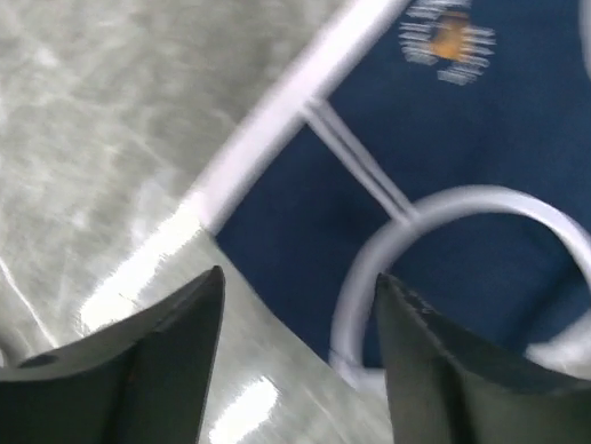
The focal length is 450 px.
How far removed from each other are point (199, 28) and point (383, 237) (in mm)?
131

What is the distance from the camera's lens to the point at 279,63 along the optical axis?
0.695ft

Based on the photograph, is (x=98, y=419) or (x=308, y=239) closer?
(x=98, y=419)

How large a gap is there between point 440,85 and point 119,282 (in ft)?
0.588

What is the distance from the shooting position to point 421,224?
0.216 metres

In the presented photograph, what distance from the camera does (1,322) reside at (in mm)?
216

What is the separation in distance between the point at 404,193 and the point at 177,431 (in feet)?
0.489

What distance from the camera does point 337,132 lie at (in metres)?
0.211

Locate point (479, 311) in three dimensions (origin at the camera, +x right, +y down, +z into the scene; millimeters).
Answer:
(92, 45, 217)

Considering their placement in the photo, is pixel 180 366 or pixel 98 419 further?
pixel 180 366

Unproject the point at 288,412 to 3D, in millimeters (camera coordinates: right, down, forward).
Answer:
(-3, 95, 222)

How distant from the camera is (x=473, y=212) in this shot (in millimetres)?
214

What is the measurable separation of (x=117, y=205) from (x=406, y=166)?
5.43 inches

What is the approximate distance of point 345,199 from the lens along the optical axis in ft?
0.692

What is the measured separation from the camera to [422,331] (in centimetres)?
9.3

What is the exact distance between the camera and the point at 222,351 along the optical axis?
0.220 metres

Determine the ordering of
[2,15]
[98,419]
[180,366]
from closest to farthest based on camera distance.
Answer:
[98,419], [180,366], [2,15]

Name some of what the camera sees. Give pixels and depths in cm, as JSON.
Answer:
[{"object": "underwear", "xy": [502, 158], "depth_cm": 21.2}]
